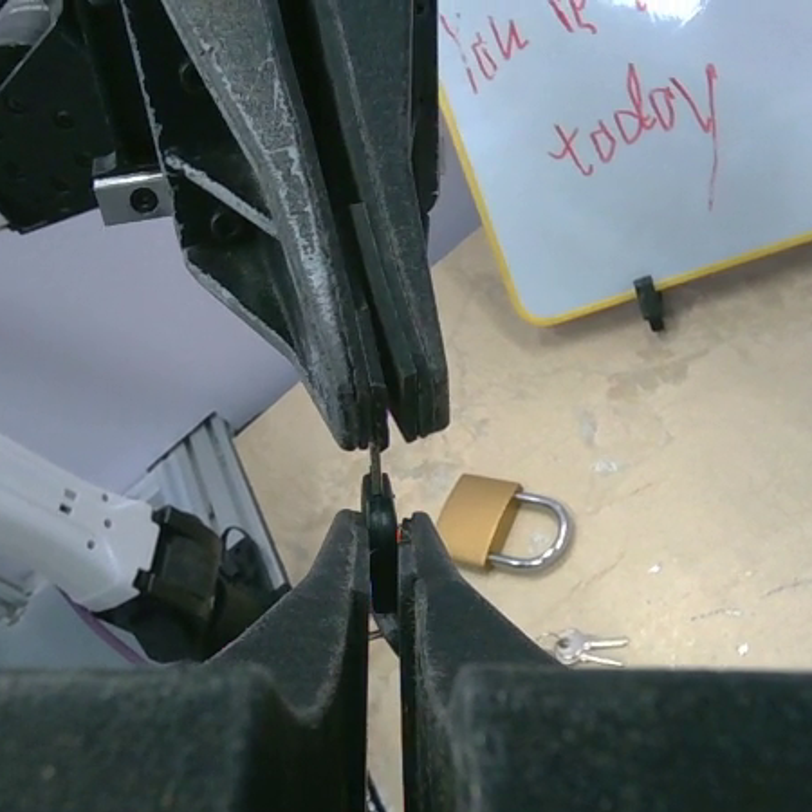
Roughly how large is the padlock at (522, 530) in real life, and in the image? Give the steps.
True size ~ 9.8 cm
Edge pixels: (438, 513), (569, 540)
Apparent size = sqrt((569 - 438)**2 + (540 - 513)**2) = 134 px
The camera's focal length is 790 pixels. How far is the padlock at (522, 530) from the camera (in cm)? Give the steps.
Distance = focal length * true size / apparent size = 790 * 9.8 / 134 = 57.8 cm
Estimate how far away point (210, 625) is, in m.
0.545
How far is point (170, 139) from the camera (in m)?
0.153
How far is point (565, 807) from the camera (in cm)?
3.1
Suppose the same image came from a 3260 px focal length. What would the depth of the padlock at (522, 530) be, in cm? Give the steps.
Distance = focal length * true size / apparent size = 3260 * 9.8 / 134 = 238.4 cm
